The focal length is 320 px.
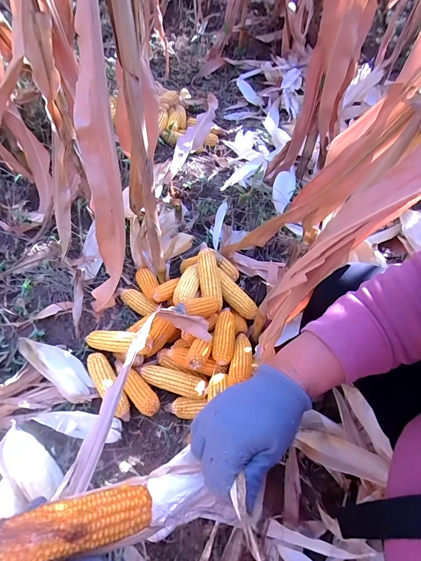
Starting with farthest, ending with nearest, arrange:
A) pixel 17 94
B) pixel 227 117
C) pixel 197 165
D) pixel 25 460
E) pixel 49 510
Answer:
pixel 227 117 > pixel 197 165 > pixel 17 94 > pixel 25 460 > pixel 49 510

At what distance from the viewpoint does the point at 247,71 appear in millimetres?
1641

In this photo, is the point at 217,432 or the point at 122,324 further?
the point at 122,324

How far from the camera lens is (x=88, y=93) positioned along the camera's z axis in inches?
15.45

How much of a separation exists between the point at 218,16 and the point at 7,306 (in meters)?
1.98

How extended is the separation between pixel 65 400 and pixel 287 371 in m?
0.63

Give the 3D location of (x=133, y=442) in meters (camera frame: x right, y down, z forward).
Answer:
(-0.174, 0.365, 0.717)

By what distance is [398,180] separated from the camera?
1.240 feet

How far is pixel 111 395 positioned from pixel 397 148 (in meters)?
0.60

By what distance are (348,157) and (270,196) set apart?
570 mm

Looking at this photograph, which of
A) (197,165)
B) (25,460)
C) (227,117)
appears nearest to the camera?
(25,460)

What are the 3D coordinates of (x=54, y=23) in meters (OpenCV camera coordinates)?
(-0.309, -0.510, 0.632)

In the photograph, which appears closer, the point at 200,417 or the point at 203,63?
the point at 200,417

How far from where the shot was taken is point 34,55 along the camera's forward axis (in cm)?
63.8

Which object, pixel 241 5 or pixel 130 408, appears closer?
pixel 130 408

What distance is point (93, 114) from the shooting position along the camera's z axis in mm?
409

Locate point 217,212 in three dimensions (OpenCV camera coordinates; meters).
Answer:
(0.022, -0.221, 1.034)

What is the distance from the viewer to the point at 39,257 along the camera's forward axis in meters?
0.94

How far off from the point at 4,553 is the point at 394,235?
3.005 ft

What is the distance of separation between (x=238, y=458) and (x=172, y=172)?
102.9 centimetres

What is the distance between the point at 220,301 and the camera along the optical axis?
0.84m

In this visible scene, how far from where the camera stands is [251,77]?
161.9 cm

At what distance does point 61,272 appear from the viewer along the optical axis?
2.932ft
